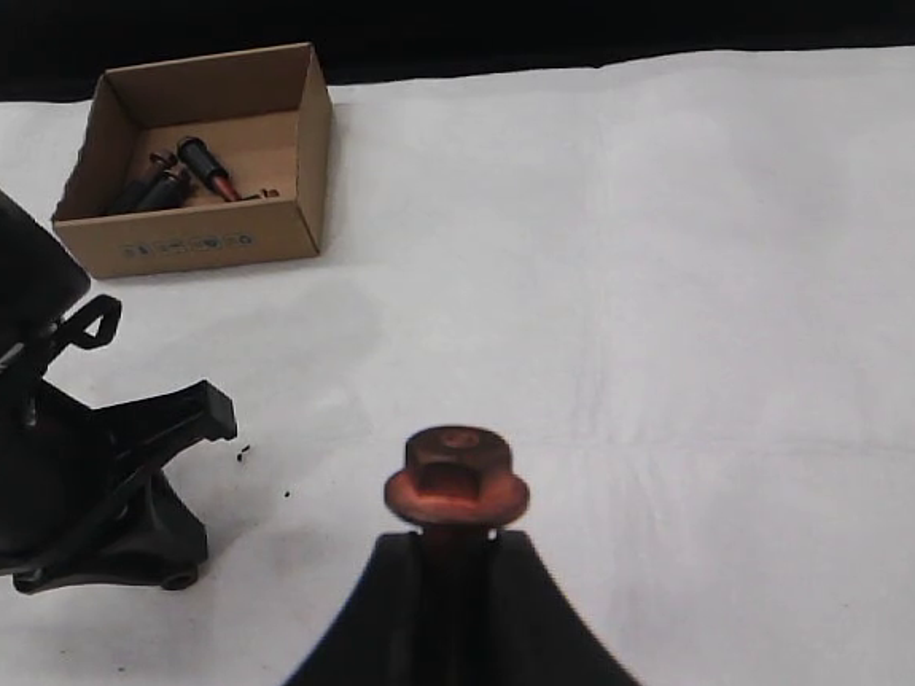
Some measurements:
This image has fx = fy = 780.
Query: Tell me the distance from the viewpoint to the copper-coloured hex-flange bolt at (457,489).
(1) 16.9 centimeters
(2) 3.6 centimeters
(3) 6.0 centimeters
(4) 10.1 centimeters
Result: 4
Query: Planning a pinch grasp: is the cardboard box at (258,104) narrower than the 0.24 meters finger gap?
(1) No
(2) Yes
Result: 2
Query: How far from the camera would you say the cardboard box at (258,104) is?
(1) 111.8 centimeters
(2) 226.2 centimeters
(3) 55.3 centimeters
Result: 3
